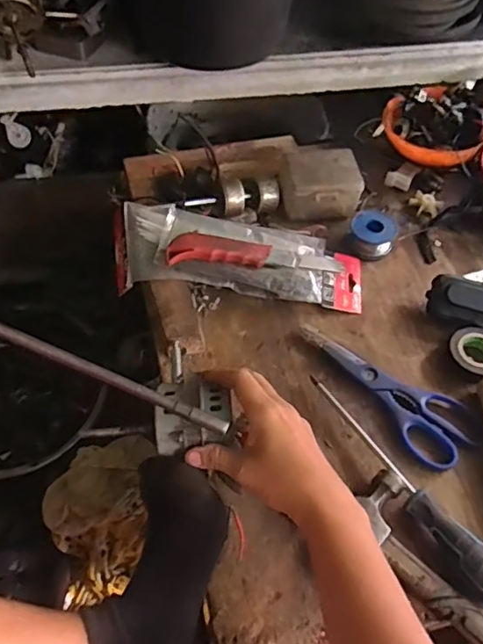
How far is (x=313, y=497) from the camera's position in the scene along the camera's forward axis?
0.380 meters

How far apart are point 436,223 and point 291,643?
20.66 inches

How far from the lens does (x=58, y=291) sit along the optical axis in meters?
0.892

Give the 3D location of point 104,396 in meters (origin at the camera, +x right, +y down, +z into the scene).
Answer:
(-0.209, 0.115, 0.819)

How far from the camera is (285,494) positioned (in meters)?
0.389

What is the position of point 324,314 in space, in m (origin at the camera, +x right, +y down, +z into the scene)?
(0.093, -0.007, 0.619)

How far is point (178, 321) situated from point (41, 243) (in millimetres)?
423

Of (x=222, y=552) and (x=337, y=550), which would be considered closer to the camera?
(x=337, y=550)

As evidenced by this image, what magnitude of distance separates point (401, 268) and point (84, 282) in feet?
1.656

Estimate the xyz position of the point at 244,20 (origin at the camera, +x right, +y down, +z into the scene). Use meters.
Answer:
(0.003, -0.343, 0.651)

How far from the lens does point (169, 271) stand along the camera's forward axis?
60.0 cm

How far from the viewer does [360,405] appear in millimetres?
554

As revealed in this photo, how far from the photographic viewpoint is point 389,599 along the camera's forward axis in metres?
0.329

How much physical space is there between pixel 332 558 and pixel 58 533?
0.486 metres

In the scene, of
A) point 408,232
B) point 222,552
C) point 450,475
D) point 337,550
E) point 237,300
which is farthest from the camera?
point 408,232

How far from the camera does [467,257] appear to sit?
26.64 inches

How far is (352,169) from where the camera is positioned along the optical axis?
0.678 m

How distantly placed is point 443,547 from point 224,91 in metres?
0.628

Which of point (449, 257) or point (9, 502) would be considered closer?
point (449, 257)

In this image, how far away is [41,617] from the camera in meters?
0.377

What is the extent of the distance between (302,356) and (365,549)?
0.850ft

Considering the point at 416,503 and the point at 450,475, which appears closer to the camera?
the point at 416,503

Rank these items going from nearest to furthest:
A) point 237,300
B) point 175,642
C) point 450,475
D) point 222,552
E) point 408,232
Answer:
point 175,642 → point 222,552 → point 450,475 → point 237,300 → point 408,232
